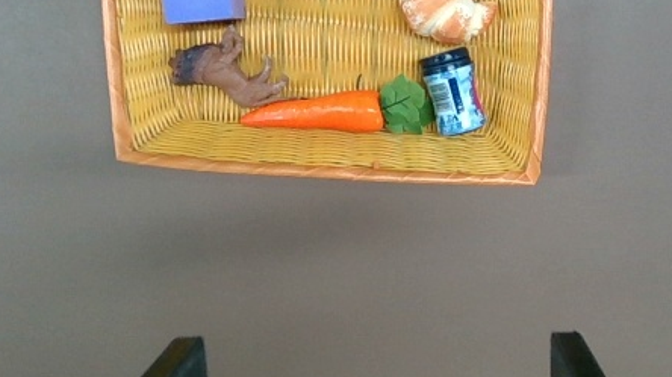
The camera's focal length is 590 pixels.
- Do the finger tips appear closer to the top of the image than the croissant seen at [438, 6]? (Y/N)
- N.
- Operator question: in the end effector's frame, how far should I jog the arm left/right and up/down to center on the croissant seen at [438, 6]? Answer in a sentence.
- The alignment correction needed for the croissant seen at [438, 6] in the gripper's frame is 3 centimeters to the right and 13 centimeters up.
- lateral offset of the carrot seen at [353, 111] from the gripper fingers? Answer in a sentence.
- The lateral shift required before the jaws line up with the carrot seen at [353, 111] is 5 centimeters to the left.
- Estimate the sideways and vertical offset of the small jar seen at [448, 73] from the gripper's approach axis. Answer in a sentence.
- To center the small jar seen at [448, 73] on the tool axis, the gripper moves 4 centimeters to the right and 7 centimeters up.
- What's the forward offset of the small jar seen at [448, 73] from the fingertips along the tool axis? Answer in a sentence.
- Measured along the approach axis, the fingertips are short of the small jar seen at [448, 73] by 39 centimeters.
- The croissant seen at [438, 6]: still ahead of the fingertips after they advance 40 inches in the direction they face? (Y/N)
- N.
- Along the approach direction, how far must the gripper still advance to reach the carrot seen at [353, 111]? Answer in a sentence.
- Looking down the gripper's axis, the fingertips are behind the carrot seen at [353, 111] by 40 centimeters.
